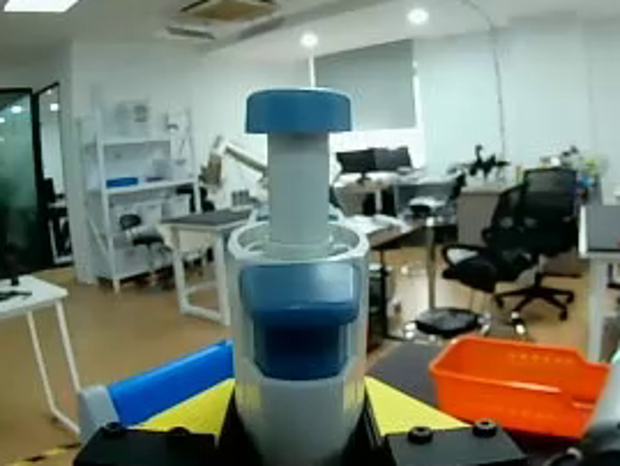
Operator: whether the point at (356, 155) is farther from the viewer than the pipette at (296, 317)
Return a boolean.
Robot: true
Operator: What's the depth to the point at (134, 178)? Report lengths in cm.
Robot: 472.7 cm
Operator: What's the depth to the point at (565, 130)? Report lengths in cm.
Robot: 462.1 cm
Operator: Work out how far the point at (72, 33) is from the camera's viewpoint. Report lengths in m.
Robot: 4.146 m
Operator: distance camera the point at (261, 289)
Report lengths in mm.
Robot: 75 mm
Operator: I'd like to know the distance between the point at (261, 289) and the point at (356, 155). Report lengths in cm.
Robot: 630.4 cm
